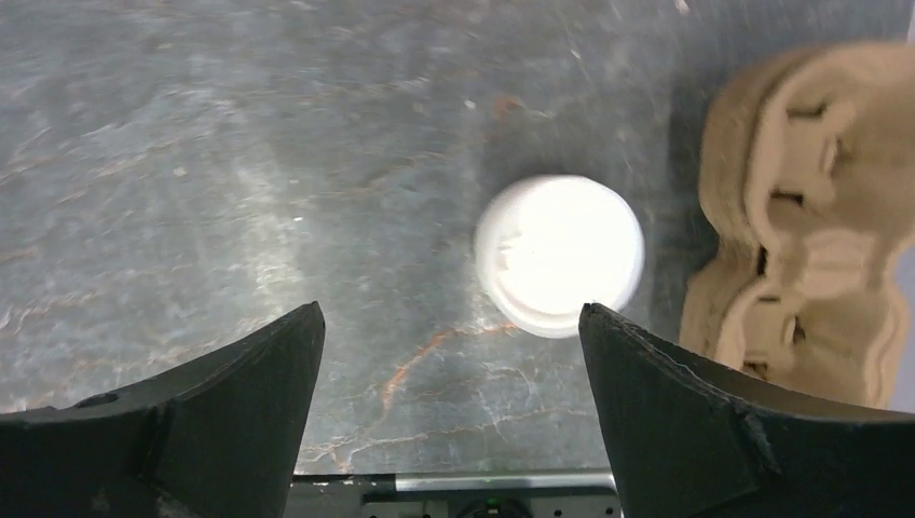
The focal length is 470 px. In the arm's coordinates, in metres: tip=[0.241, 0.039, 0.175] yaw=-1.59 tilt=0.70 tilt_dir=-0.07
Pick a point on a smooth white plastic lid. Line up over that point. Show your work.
Smooth white plastic lid: pixel (560, 243)
Where the gripper would land: (443, 239)
Offset right in the image ~ 0.067 m
Offset up in the image ~ 0.003 m
Image right, in the arm's axes = (cos(yaw), sin(yaw)) = (cos(-1.59), sin(-1.59)) = (-0.019, -1.000)
Image up, in the arm's axes = (-sin(yaw), cos(yaw)) = (1.000, -0.019)
Move = offset right * image right + offset up * image up = 0.067 * (-0.019, -1.000) + 0.003 * (1.000, -0.019) = (0.002, -0.067) m
Goal = tip + move = (0.241, 0.039) + (0.002, -0.067) = (0.243, -0.028) m
Distance to move = sqrt(0.002**2 + (-0.067)**2) = 0.067 m
Lined up before the move (within 0.02 m)? 0.067 >= 0.02, so no
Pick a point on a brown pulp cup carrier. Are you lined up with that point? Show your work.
Brown pulp cup carrier: pixel (795, 312)
Where the gripper would land: (443, 239)
Offset right in the image ~ 0.222 m
Offset up in the image ~ -0.044 m
Image right, in the arm's axes = (cos(yaw), sin(yaw)) = (cos(-1.59), sin(-1.59)) = (-0.019, -1.000)
Image up, in the arm's axes = (-sin(yaw), cos(yaw)) = (1.000, -0.019)
Move = offset right * image right + offset up * image up = 0.222 * (-0.019, -1.000) + (-0.044) * (1.000, -0.019) = (-0.048, -0.221) m
Goal = tip + move = (0.241, 0.039) + (-0.048, -0.221) = (0.193, -0.182) m
Distance to move = sqrt((-0.048)**2 + (-0.221)**2) = 0.226 m
Lined up (within 0.02 m)? 0.226 >= 0.02, so no
